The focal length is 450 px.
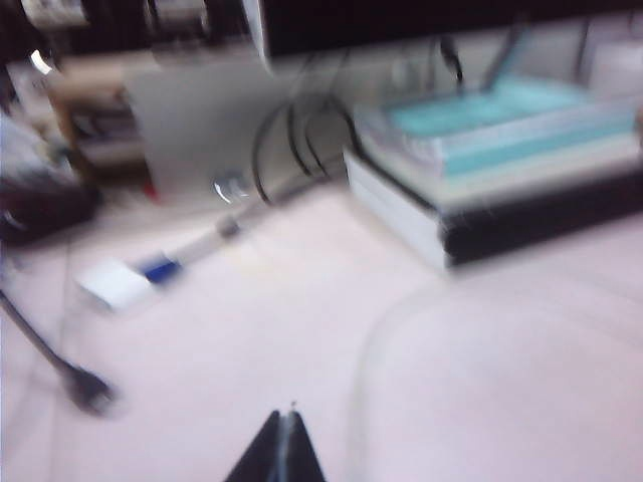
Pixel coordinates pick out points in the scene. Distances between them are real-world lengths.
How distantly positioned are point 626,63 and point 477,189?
0.358 metres

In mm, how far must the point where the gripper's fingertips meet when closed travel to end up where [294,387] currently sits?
231

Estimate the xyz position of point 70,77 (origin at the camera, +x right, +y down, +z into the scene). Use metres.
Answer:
(-0.325, -0.206, 0.574)

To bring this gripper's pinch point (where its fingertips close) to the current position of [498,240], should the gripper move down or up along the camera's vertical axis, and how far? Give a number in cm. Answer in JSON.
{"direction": "up", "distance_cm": 4.0}

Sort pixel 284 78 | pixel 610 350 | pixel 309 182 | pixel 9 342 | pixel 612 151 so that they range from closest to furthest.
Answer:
pixel 610 350
pixel 9 342
pixel 612 151
pixel 284 78
pixel 309 182

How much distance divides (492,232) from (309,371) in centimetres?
21.7

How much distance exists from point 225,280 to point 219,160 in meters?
0.203

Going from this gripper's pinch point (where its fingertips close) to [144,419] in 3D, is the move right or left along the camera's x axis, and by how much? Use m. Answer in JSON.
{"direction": "left", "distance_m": 0.113}

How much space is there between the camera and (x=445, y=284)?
407mm

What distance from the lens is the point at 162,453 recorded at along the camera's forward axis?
10.98 inches

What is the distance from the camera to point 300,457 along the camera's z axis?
0.080 meters

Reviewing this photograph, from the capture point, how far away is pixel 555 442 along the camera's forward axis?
0.895 ft

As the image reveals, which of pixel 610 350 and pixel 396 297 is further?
pixel 396 297

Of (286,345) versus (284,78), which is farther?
(284,78)

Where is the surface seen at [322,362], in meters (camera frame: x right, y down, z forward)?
(-0.006, 0.088, 0.335)

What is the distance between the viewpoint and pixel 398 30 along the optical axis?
39.8 cm

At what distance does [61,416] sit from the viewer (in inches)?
12.04

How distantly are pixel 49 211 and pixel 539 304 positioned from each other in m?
0.496

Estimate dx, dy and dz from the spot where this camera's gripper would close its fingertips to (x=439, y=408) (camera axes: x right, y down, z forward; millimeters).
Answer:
(80, 70, 202)

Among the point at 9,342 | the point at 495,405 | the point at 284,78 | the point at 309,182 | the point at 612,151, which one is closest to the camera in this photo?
the point at 495,405

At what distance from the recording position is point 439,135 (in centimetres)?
43.7

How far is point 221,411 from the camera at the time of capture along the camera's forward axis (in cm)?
30.3

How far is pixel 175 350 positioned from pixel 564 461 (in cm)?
27.2

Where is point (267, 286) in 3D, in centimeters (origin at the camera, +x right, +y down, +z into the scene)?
(-5.7, 4.1, 41.8)

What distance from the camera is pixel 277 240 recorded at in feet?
1.594

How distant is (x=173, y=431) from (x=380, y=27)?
350mm

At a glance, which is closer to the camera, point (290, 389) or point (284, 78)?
point (290, 389)
